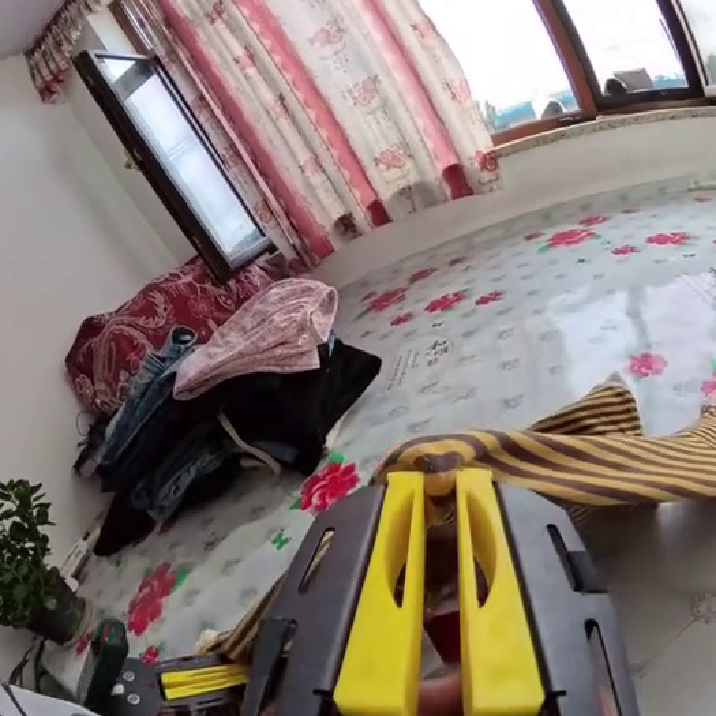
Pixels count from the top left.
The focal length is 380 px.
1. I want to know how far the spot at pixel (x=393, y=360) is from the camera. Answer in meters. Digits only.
1.291
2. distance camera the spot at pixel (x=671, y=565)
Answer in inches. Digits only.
12.5
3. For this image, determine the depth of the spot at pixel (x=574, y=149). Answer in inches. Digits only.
69.0
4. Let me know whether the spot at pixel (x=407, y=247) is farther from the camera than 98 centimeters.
yes
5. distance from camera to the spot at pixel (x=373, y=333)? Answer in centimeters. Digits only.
163.7
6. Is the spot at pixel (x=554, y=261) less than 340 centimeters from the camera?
yes
